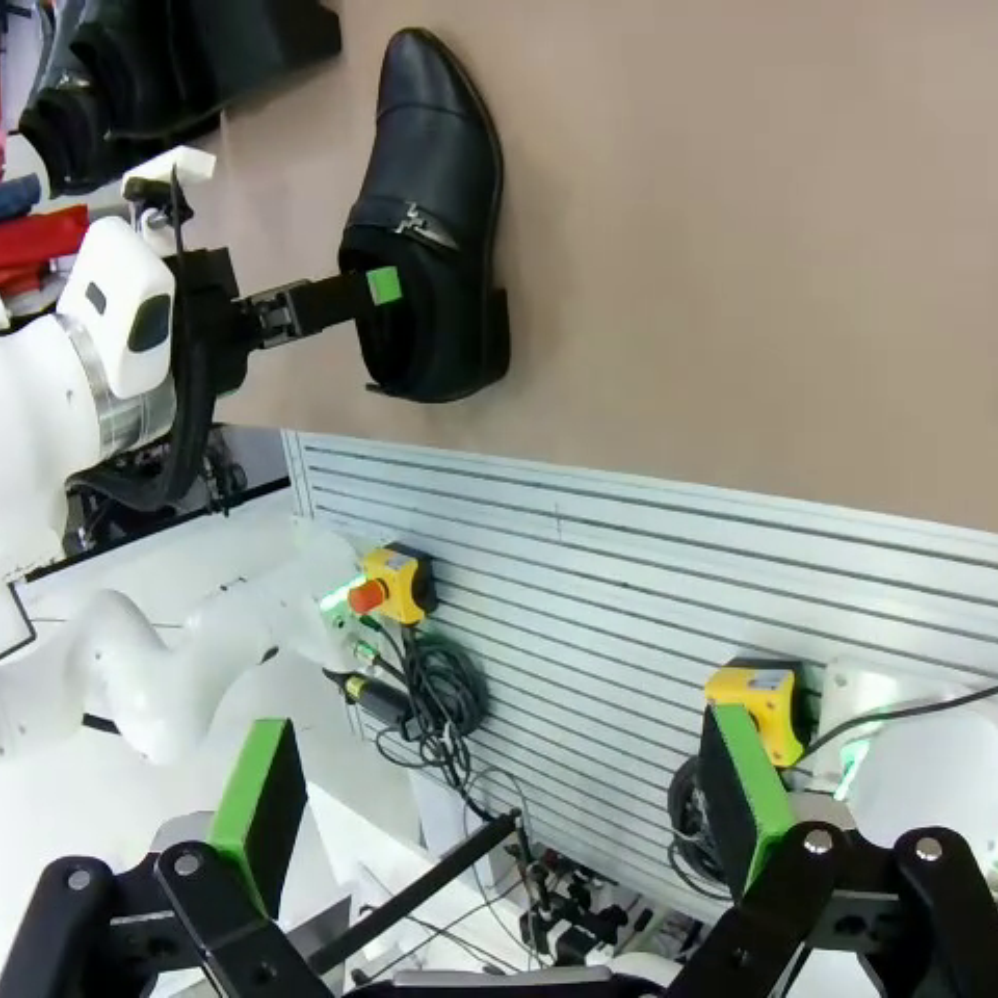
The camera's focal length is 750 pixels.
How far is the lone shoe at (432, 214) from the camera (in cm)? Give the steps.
Real size ~ 10.4 cm
Endpoints: (348, 218), (500, 212)
Apparent size = sqrt((500 - 348)**2 + (218 - 212)**2) = 152 px
Depth = focal length * real size / apparent size = 750 * 10.4 / 152 = 51.3 cm
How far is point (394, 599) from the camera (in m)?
0.925
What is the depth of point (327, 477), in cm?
105.4
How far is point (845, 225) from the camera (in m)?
0.348
